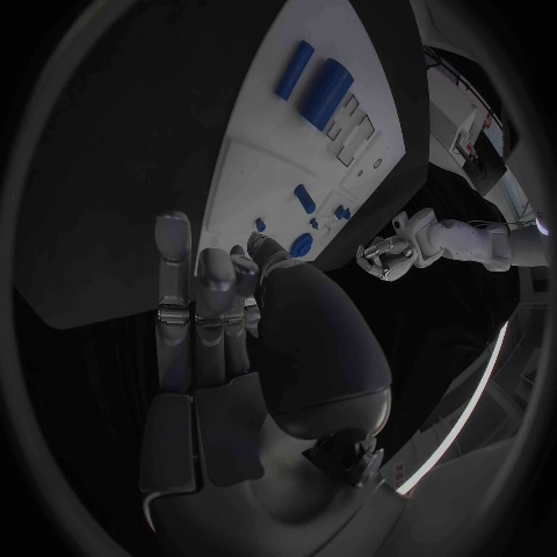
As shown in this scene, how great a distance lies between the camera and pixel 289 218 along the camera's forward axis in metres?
0.27

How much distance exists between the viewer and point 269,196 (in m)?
0.21

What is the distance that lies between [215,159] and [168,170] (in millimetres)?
51

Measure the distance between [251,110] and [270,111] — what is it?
2.2 centimetres

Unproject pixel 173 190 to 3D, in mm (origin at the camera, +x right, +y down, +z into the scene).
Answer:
(-114, -80, 146)

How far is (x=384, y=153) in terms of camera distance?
9.29 inches

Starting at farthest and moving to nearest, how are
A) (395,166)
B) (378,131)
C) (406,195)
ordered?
(406,195), (395,166), (378,131)

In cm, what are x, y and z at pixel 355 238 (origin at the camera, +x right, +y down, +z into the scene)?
(33.2, -12.9, 57.3)

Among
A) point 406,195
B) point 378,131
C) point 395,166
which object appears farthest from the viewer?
point 406,195

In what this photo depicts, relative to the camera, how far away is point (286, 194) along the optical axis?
0.714 feet

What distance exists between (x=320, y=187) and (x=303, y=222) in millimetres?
71

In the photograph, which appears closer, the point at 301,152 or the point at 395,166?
the point at 301,152

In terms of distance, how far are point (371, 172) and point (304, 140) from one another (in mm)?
205

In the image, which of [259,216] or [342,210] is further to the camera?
[342,210]

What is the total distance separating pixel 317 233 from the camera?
382 mm

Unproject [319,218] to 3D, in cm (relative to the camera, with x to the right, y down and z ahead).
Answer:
(10.3, -10.7, 33.2)

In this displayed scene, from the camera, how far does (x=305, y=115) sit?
0.12 meters

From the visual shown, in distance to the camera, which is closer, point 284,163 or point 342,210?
point 284,163

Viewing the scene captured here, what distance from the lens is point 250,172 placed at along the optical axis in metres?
0.16

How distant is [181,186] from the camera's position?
147 mm

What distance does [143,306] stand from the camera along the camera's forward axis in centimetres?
25.2

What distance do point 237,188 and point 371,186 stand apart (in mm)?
336

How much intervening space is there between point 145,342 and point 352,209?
118.9 centimetres
